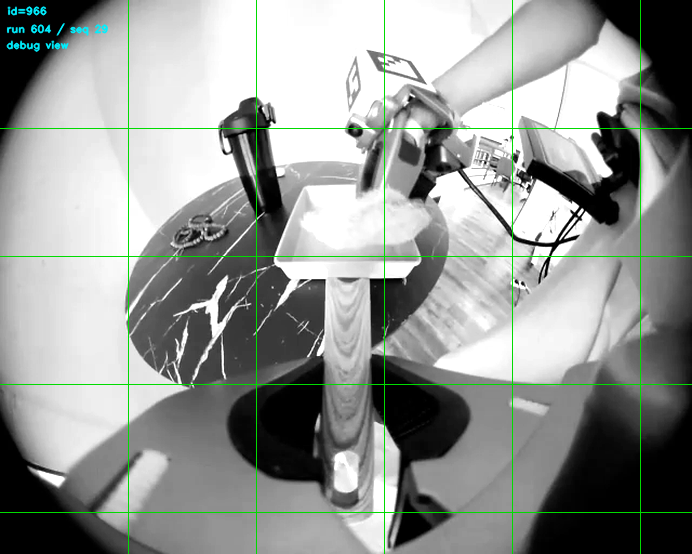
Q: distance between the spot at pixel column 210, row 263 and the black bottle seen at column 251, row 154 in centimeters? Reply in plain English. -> A straight line from the spot at pixel column 210, row 263 to the black bottle seen at column 251, row 154 would be 19.9 cm long.
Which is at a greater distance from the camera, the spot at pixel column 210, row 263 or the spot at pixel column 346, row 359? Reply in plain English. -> Of the spot at pixel column 210, row 263 and the spot at pixel column 346, row 359, the more remote from the camera is the spot at pixel column 210, row 263.
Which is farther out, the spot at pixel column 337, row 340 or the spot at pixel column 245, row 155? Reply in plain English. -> For the spot at pixel column 337, row 340 versus the spot at pixel column 245, row 155, the deeper object is the spot at pixel column 245, row 155.
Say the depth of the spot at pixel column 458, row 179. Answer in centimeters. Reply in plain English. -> The spot at pixel column 458, row 179 lies at roughly 151.1 cm from the camera.
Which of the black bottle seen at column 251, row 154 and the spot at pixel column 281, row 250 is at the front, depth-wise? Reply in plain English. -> In the depth comparison of the black bottle seen at column 251, row 154 and the spot at pixel column 281, row 250, the closer one is the spot at pixel column 281, row 250.
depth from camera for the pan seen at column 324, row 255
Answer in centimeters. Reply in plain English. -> The pan seen at column 324, row 255 sits 21.8 cm from the camera.
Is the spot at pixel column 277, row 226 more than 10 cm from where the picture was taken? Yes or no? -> Yes
